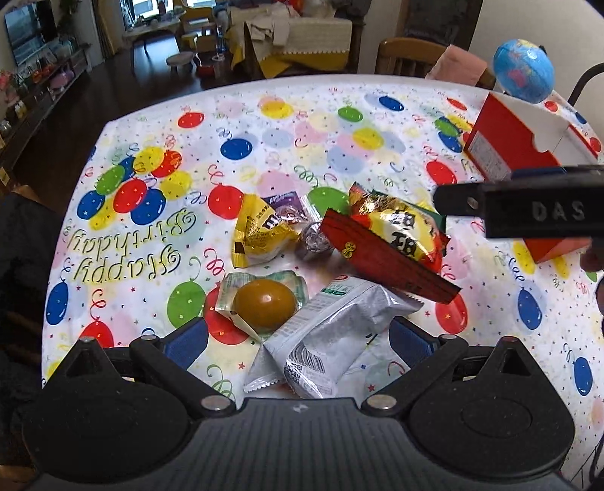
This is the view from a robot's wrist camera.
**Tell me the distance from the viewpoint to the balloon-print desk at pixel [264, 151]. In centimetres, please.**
32.1 cm.

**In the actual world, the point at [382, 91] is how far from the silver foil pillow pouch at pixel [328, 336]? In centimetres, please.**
45.1 cm.

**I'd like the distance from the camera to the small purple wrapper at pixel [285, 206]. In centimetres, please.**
26.1 cm.

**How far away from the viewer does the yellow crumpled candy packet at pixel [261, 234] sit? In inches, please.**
8.4 in.

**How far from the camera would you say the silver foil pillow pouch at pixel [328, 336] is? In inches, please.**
7.1 in.

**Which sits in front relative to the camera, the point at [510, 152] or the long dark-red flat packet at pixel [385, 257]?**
The long dark-red flat packet at pixel [385, 257].

